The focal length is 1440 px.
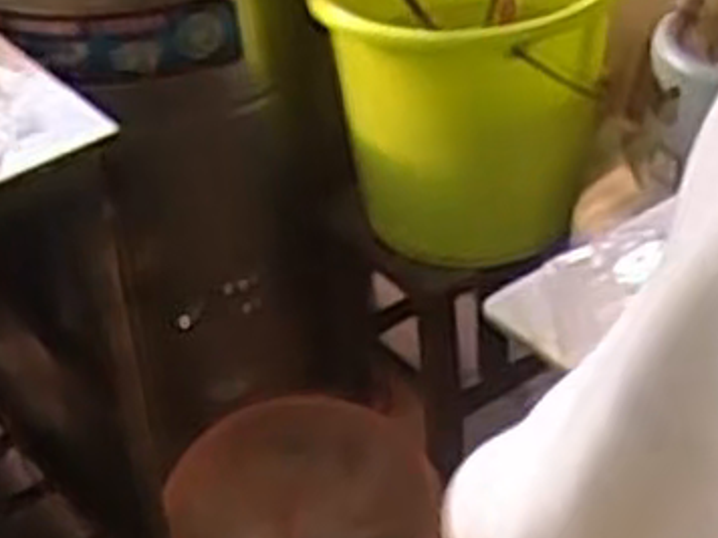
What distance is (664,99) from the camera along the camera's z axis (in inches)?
60.01

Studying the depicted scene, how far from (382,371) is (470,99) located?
0.527 m

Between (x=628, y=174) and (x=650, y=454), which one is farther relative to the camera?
(x=628, y=174)

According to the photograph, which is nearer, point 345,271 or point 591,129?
point 591,129

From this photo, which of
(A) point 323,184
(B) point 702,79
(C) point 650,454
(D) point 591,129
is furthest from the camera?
(A) point 323,184

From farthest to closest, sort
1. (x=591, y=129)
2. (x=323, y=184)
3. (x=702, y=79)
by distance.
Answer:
(x=323, y=184)
(x=591, y=129)
(x=702, y=79)

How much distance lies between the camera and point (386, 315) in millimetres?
1891

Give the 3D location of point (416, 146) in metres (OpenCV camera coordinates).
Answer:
(0.063, -0.137, 1.619)

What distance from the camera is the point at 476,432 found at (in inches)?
73.52

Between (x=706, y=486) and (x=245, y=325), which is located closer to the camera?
(x=706, y=486)

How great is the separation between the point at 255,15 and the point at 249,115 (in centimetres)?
11.9

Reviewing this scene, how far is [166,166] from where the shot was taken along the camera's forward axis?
64.80 inches

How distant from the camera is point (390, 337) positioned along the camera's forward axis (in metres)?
1.910

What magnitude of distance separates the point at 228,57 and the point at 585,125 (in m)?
0.401

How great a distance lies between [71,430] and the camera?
175.0 centimetres

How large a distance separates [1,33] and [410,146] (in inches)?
18.93

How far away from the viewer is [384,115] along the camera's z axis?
157.6cm

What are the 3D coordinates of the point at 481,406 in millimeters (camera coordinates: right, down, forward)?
(156, 176, 1857)

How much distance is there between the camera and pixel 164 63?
5.169 feet

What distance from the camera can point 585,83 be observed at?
4.934 ft

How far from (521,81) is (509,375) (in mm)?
558

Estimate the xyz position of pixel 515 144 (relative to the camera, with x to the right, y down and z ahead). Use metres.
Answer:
(0.170, -0.136, 1.595)

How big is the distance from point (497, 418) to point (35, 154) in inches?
31.63
